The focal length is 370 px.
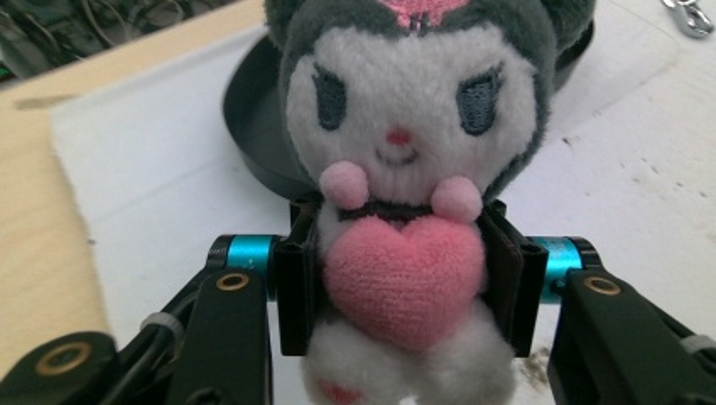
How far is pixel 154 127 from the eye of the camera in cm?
27.0

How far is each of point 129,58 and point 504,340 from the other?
0.391m

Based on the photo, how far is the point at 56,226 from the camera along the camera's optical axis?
24.6cm

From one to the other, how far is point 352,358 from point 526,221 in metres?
0.188

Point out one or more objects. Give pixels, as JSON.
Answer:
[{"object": "small plush toy", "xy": [414, 169]}]

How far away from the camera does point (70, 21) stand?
3.641 ft

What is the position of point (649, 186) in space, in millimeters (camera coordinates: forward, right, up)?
(238, 192, 10)

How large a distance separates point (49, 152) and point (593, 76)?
1.414ft

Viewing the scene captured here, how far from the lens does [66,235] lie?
243 mm

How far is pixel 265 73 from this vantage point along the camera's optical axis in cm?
27.7

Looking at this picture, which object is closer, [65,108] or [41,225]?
[41,225]

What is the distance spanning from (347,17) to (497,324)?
6.5 cm

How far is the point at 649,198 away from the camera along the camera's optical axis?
234mm

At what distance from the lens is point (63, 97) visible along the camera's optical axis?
0.311m

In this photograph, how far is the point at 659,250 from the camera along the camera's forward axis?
0.708ft

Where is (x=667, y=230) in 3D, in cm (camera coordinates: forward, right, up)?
(22.2, 19.1, -1.8)

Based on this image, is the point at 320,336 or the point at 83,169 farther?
the point at 83,169

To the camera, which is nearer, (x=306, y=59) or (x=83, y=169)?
(x=306, y=59)
